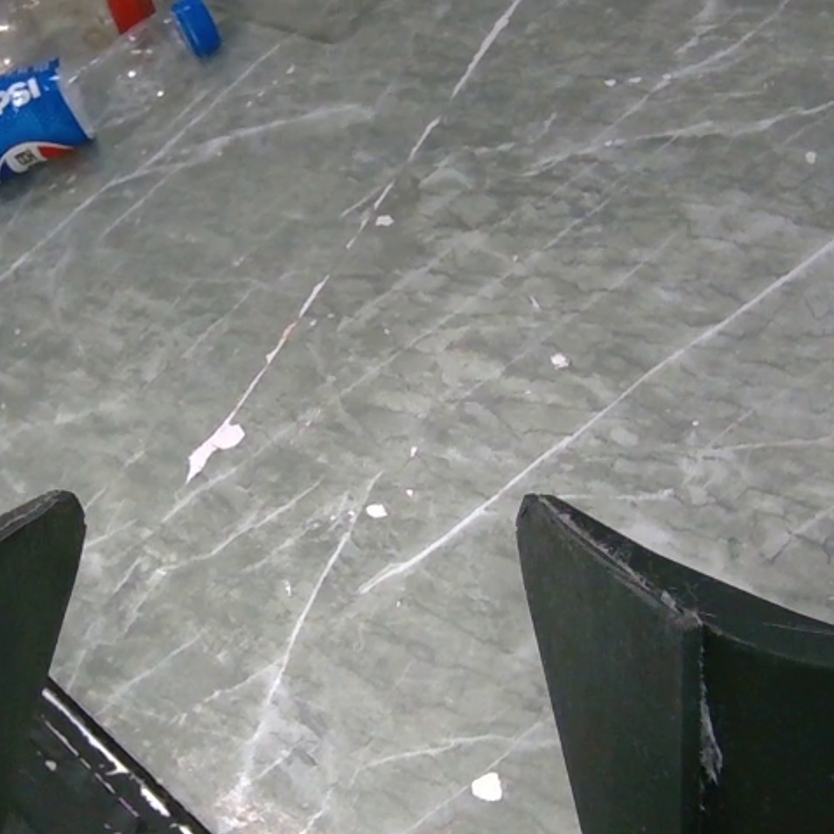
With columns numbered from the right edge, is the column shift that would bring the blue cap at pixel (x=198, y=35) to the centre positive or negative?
Negative
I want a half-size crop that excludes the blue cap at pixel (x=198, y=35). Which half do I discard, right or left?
Left
